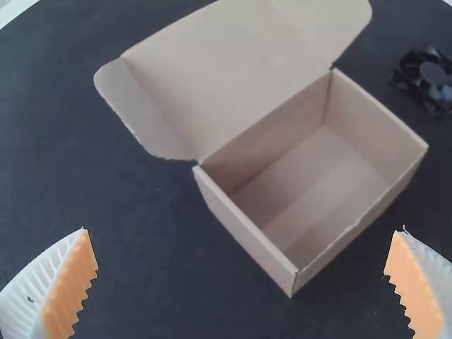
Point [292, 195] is 0.000 metres above the table.
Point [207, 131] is 0.100 metres above the table.
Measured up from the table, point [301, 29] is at 0.114 metres.
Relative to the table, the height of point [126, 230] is 0.000 metres.
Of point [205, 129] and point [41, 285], point [205, 129] is lower.
